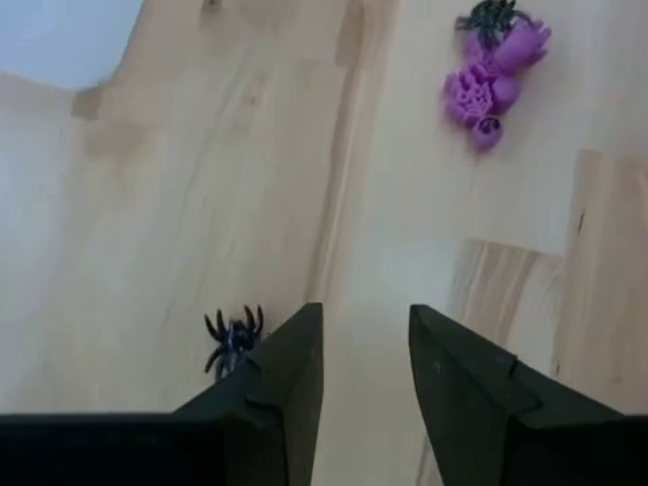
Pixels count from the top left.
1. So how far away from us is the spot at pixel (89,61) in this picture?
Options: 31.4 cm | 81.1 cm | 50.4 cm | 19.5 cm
19.5 cm
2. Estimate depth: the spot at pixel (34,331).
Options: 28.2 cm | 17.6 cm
17.6 cm
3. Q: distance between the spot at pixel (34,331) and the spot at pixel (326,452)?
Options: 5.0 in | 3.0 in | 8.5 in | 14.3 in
5.0 in
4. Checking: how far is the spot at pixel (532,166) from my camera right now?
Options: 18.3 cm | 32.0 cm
18.3 cm
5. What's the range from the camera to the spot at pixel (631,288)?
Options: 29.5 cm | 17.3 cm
17.3 cm
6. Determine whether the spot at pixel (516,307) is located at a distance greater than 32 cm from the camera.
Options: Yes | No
No
